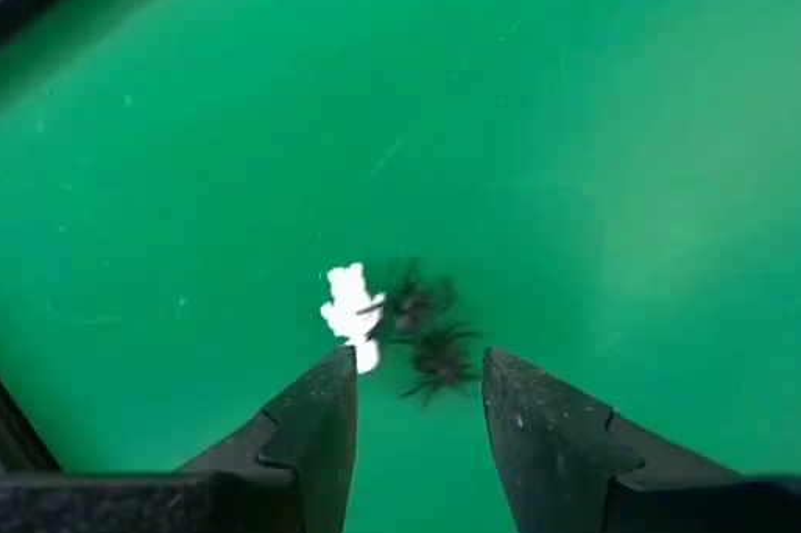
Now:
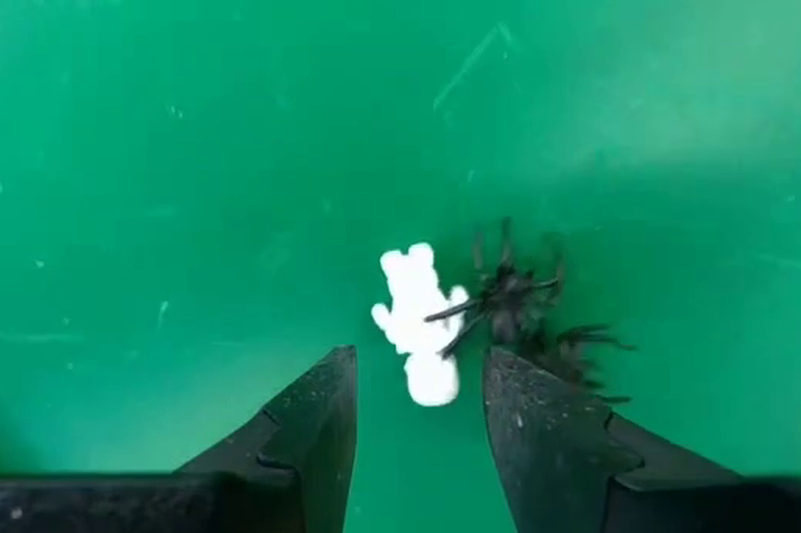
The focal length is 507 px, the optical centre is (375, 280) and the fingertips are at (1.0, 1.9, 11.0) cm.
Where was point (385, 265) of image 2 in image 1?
[330, 276]
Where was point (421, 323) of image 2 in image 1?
[354, 315]
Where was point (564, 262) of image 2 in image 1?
[452, 284]
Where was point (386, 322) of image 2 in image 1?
[327, 312]
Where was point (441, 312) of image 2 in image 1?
[367, 307]
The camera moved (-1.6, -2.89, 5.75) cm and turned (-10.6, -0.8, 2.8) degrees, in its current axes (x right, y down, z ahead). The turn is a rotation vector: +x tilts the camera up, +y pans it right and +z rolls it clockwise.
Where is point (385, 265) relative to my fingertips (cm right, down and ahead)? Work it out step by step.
Same point in image 1: (330, 276)
Lens distortion: small
Corrected for the turn = (330, 276) rotated by (10.6, 0.8, -2.8) degrees = (334, 183)
Disparity in y = 183 − 265 = -82 px
Pixels from centre = 183 − 280 = -97 px
Depth = (focal length × move down − pixels from centre × move ahead) / disparity = (507 × (-2.89) − (-97) × 5.75) / (-82) = (-1465.23 − (-557.75)) / (-82) = -907.48 / (-82) = 11.1 cm
Right of the camera = (x − centre x) × depth / focal length = (385 − 375) × 11.1 / 507 = 0.2 cm
Down from the camera = (y − centre y) × depth / focal length = (265 − 280) × 11.1 / 507 = -0.3 cm
Offset = (right, down, depth) − fingertips = (0.2, -0.3, 11.1) − (1.0, 1.9, 11.0) = (-0.8, -2.2, 0.1) cm
Would the fingertips close on that exact spot? no
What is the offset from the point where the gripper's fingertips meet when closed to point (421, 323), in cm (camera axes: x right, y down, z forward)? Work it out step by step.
Same point in image 1: (354, 315)
Lens distortion: small
Corrected for the turn = (354, 315) rotated by (10.6, 0.8, -2.8) degrees = (360, 222)
Disparity in y = 222 − 323 = -101 px
Pixels from centre = 222 − 280 = -58 px
Depth = (focal length × move down − pixels from centre × move ahead) / disparity = (507 × (-2.89) − (-58) × 5.75) / (-101) = (-1465.23 − (-333.5)) / (-101) = -1131.73 / (-101) = 11.2 cm
Right of the camera = (x − centre x) × depth / focal length = (421 − 375) × 11.2 / 507 = 1.0 cm
Down from the camera = (y − centre y) × depth / focal length = (323 − 280) × 11.2 / 507 = 0.9 cm
Offset = (right, down, depth) − fingertips = (1.0, 0.9, 11.2) − (1.0, 1.9, 11.0) = (0.0, -1.0, 0.2) cm
Would the fingertips close on that exact spot? maybe
